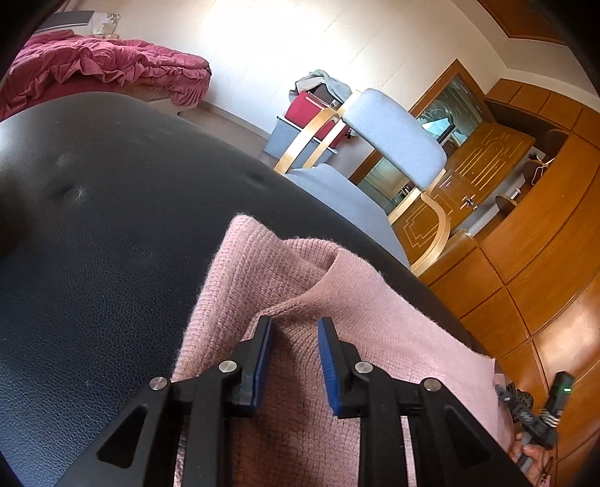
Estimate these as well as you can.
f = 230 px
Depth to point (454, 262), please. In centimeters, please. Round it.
About 145 centimeters.
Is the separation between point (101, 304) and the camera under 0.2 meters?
Yes.
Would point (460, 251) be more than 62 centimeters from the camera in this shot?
Yes.
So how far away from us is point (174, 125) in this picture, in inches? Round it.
About 9 inches.
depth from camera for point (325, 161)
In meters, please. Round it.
About 1.90 meters.
